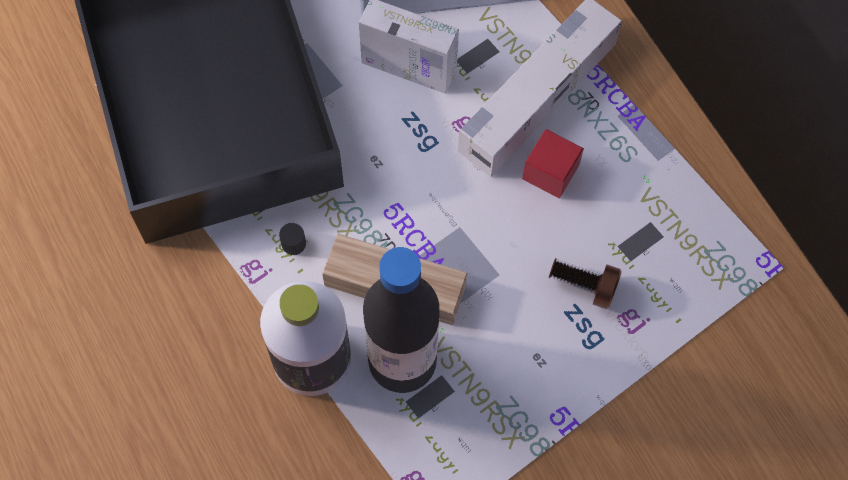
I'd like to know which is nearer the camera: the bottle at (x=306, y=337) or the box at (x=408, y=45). The bottle.
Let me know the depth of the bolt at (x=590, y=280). 3.9 ft.
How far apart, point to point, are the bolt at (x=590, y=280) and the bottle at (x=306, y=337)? 0.9 ft.
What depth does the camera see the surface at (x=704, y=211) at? 4.0 ft.
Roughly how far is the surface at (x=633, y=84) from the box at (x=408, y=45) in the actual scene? 0.7 ft.
